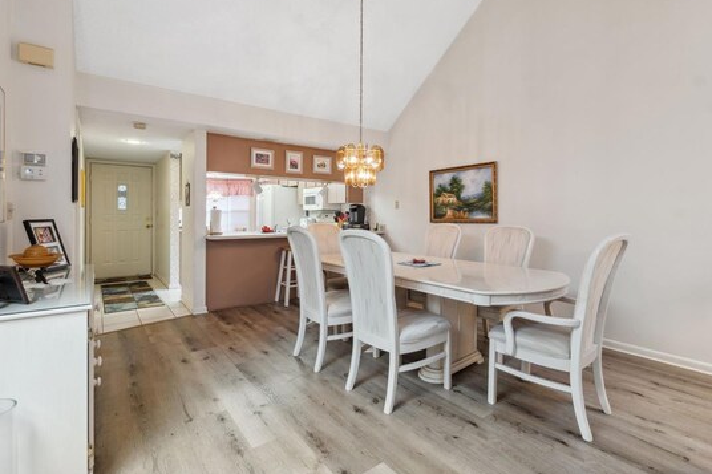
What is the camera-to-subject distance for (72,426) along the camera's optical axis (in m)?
1.39

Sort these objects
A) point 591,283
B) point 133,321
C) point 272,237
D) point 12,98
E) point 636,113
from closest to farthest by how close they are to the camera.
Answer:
1. point 591,283
2. point 12,98
3. point 636,113
4. point 133,321
5. point 272,237

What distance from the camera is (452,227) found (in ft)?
11.1

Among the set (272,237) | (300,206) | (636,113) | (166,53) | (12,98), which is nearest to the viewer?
(12,98)

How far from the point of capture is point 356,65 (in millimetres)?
3918

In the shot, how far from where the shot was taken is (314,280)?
98.5 inches

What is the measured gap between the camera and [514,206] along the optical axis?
3.46 meters

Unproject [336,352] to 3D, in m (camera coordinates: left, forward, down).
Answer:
(0.15, 2.86, 0.93)

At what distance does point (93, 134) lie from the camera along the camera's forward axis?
414 centimetres

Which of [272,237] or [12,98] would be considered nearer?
[12,98]

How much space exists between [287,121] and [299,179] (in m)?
0.82

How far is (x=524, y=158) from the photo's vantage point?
11.0 ft

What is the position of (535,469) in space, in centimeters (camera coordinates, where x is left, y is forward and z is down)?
(-80, 154, 103)

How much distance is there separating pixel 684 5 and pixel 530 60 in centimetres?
113

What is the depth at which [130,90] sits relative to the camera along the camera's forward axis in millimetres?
3218

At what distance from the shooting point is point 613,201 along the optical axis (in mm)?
2764

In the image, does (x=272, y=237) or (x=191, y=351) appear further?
(x=272, y=237)

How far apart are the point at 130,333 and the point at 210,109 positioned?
2332 millimetres

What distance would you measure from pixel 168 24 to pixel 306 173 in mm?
2248

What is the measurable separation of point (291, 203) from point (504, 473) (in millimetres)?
4467

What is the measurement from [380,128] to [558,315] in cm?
329

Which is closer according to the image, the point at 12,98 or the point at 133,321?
the point at 12,98

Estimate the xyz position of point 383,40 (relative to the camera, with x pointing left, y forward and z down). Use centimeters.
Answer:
(-31, 370, -220)
